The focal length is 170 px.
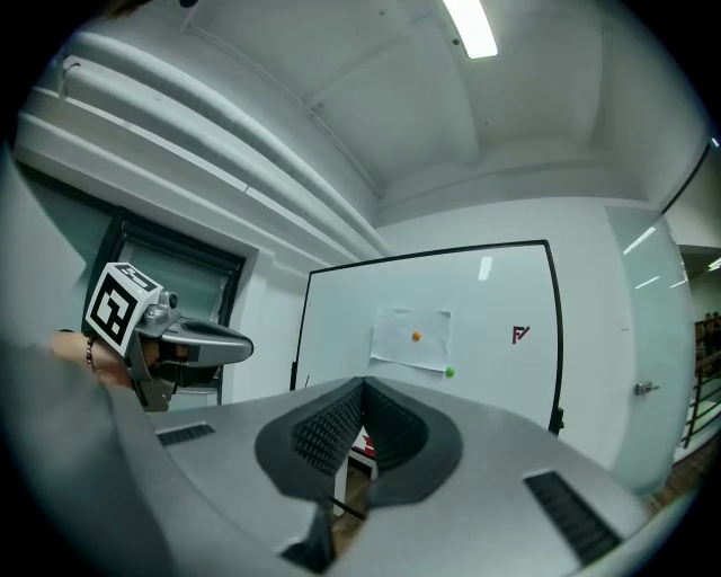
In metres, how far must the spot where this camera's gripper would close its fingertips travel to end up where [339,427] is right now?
0.040

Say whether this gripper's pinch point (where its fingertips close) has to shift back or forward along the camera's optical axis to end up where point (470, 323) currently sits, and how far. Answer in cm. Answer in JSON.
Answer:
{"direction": "forward", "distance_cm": 42.1}

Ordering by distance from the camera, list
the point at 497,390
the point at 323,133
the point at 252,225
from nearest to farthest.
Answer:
the point at 497,390 < the point at 252,225 < the point at 323,133

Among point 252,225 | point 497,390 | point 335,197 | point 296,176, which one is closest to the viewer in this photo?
point 497,390

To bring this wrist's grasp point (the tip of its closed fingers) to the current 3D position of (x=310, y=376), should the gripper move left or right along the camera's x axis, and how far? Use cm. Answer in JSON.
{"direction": "left", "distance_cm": 27.6}

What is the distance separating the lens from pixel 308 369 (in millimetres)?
861

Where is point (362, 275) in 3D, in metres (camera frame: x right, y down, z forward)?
(-0.002, -0.068, 0.839)

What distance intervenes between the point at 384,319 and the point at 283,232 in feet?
3.083

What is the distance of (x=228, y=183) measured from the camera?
2.247 feet

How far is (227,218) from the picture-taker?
31.21 inches

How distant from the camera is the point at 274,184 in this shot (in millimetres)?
714

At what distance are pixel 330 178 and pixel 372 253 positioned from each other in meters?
0.865

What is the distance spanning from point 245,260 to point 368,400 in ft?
4.341

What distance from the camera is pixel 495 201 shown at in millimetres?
1332

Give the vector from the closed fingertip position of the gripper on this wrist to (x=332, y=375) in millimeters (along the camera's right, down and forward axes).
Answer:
(-137, 367, 660)

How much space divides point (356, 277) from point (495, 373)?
70.6 cm

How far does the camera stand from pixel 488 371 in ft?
1.478

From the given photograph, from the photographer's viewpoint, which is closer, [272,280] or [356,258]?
[272,280]

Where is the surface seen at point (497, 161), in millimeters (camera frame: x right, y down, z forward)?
(1571, -1489, 1389)

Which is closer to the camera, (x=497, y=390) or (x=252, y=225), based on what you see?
(x=497, y=390)

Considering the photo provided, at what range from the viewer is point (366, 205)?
1.962 metres

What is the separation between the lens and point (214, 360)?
0.138m

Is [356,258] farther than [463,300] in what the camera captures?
Yes

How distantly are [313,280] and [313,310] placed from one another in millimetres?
197

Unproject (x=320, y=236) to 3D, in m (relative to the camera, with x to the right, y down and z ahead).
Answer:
(-0.325, -0.410, 1.260)

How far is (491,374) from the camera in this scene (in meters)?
0.442

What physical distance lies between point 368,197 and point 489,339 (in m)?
2.071
